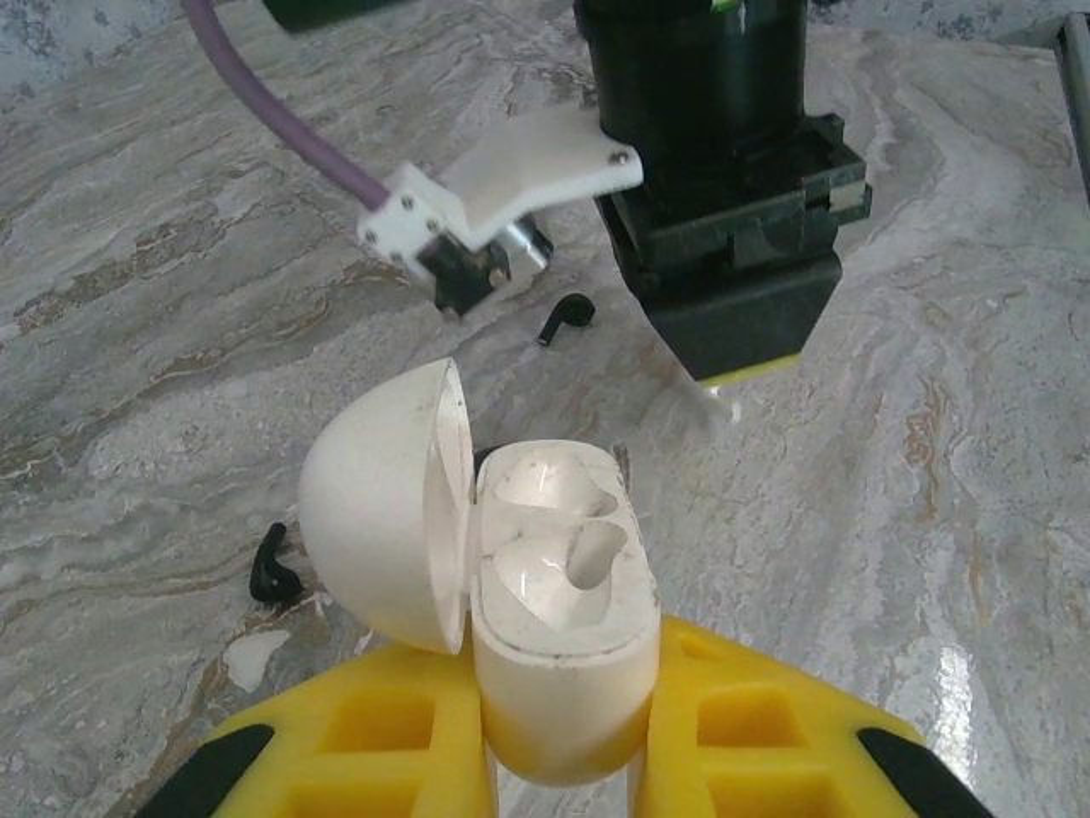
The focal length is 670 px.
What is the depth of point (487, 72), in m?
0.493
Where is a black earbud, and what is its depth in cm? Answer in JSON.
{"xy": [566, 314], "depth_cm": 31.4}
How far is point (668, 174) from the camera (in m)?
0.180
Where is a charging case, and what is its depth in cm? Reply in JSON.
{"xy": [562, 648], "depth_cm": 6.3}
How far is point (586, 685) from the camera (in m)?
0.063
